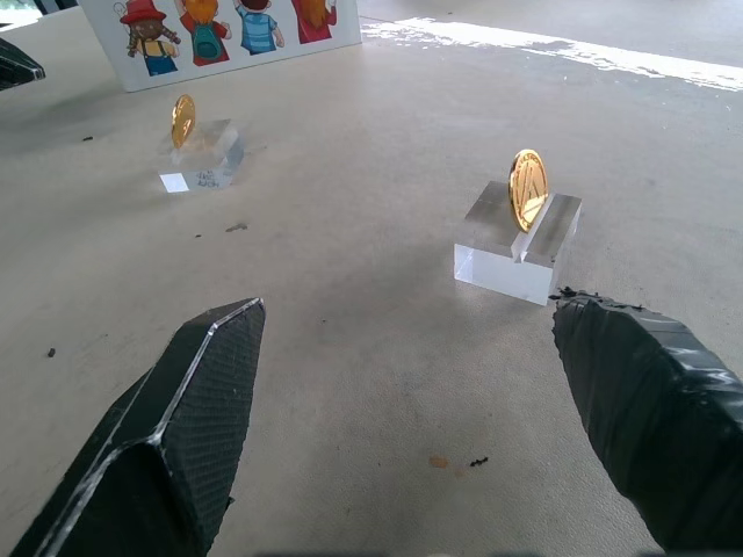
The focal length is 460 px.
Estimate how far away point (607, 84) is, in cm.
23.7
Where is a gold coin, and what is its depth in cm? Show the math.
Location: (527, 182)
Edge pixels: (525, 150), (532, 224)
Size in the image = √((532 − 525)² + (224 − 150)²) = 74 px
Physical size ≈ 2.3 cm
Distance = focal length × physical size ÷ size in the image = 460 × 2.3 ÷ 74 = 14.3 cm
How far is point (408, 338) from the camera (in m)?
0.143
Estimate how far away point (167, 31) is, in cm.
30.2
